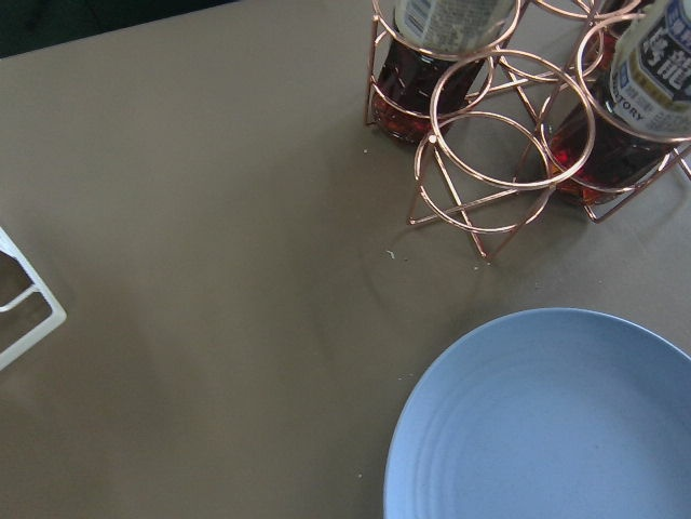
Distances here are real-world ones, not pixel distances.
- Euclidean distance point (267, 54) to point (667, 290): 35 cm
- point (667, 290) depth value: 35 cm
- measured depth of point (496, 371): 33 cm
- distance from camera to point (317, 57): 41 cm
- point (365, 406) distance from viewpoint: 32 cm
- point-to-point distance point (486, 372)–point (317, 57): 28 cm
